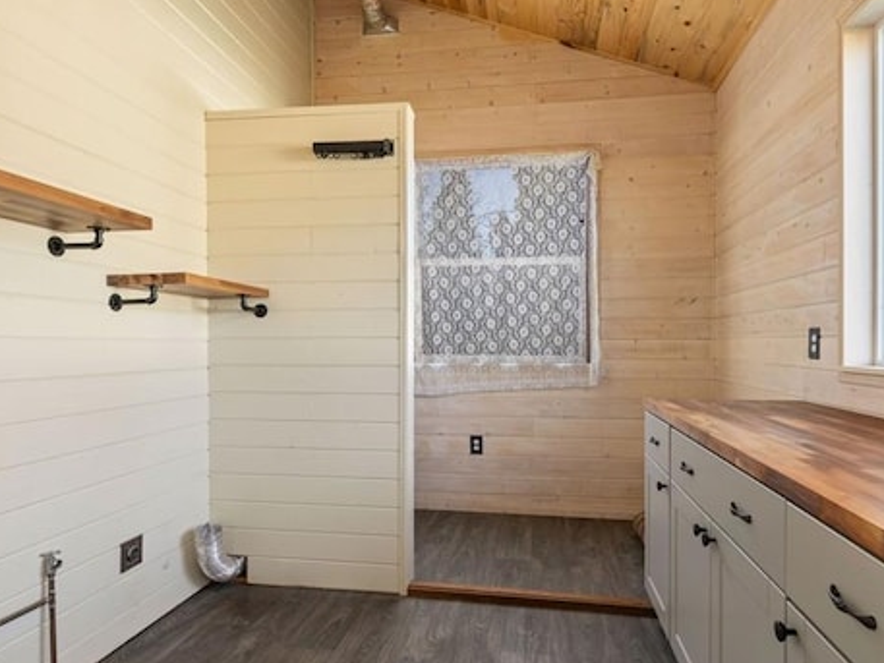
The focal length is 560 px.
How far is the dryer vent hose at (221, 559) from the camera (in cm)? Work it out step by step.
Edge pixels: (219, 525), (219, 583)
True span ≈ 25.6 cm
Span in the image = 583 − 525 = 58 px
Distance = focal length × true span / span in the image = 560 × 25.6 / 58 = 247.2 cm
